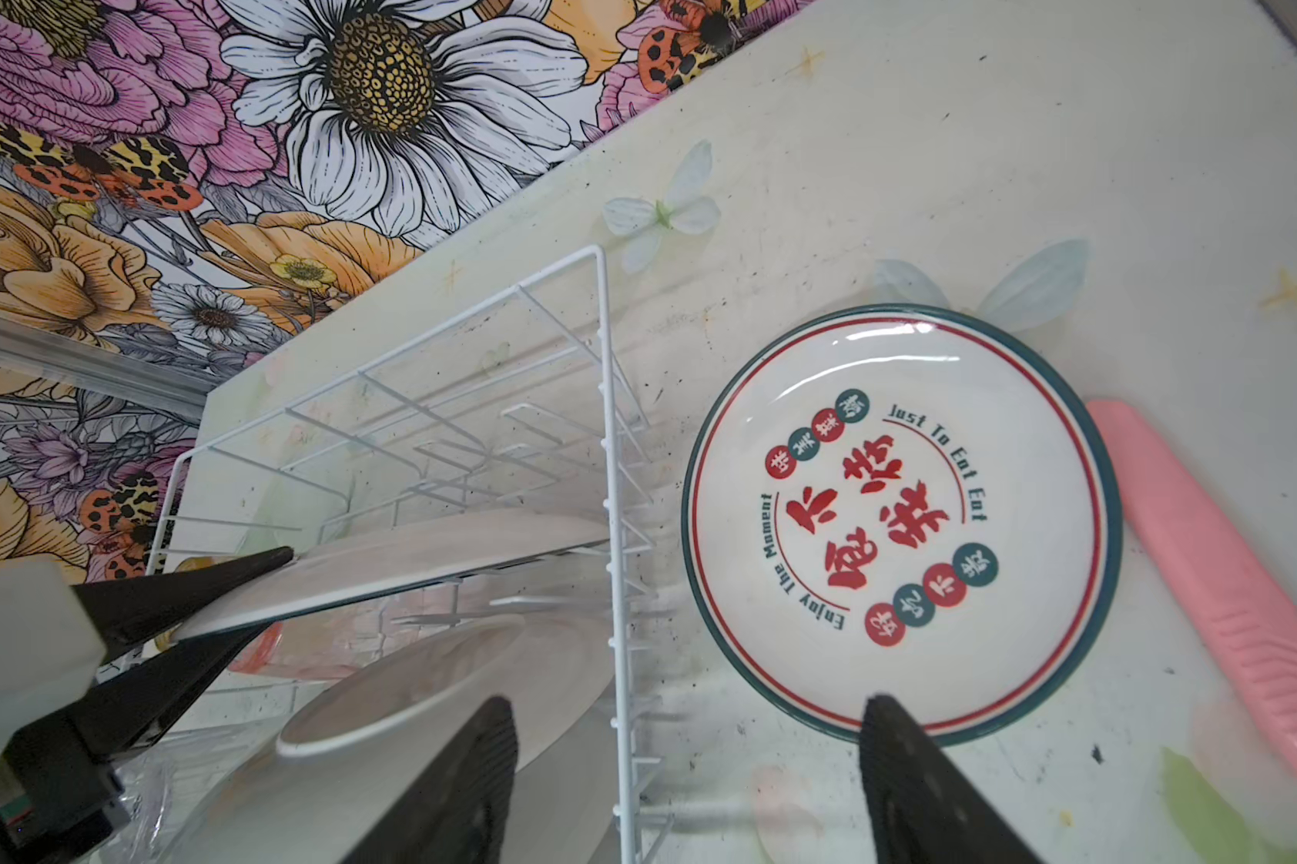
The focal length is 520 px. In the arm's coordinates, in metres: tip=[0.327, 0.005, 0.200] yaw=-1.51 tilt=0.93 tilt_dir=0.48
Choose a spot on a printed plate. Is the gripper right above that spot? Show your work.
Printed plate: at (899, 516)
Where the gripper would land: (872, 665)
Offset right in the image ≈ 0.023 m
Offset up in the image ≈ 0.065 m
Image right, in the arm's axes = (cos(yaw), sin(yaw)) = (cos(-1.51), sin(-1.51)) = (0.061, -0.998)
Image up, in the arm's axes = (-sin(yaw), cos(yaw)) = (0.998, 0.061)
Move = offset right × image right + offset up × image up = 0.023 × (0.061, -0.998) + 0.065 × (0.998, 0.061) = (0.066, -0.019) m
New position = tip + move = (0.327, 0.005) + (0.066, -0.019) = (0.393, -0.014) m
Length of the move = √(0.066² + (-0.019)²) = 0.069 m
Lined up (within 0.02 m)? 0.069 ≥ 0.02, so no
